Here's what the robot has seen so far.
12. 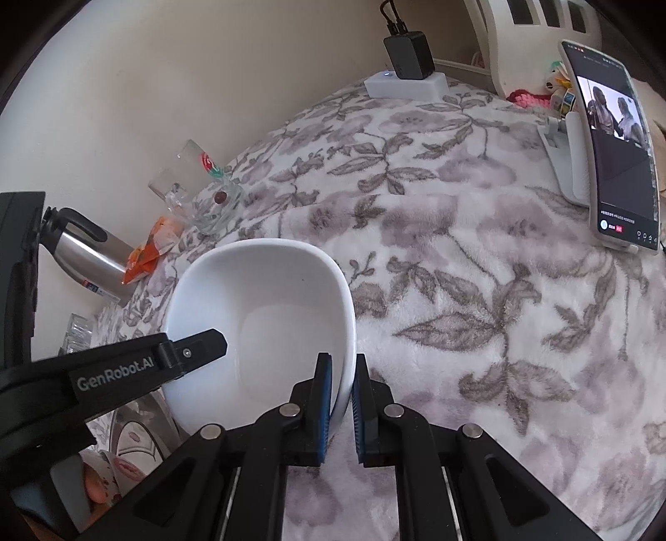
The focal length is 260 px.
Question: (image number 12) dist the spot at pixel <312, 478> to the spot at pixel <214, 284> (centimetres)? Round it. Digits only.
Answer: 14

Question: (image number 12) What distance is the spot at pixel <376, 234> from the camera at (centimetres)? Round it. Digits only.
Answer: 18

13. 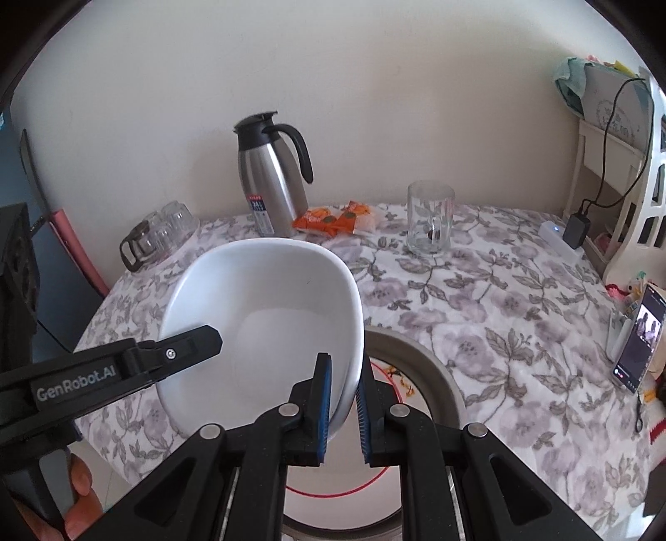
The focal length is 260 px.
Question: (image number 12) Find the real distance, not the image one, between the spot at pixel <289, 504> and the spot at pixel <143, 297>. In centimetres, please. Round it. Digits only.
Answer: 40

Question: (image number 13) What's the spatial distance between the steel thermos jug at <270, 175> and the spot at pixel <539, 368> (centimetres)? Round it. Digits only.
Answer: 55

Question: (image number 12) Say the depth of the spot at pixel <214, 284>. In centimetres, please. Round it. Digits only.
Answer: 14

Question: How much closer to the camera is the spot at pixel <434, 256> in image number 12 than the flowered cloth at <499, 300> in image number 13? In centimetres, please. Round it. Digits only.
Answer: 17

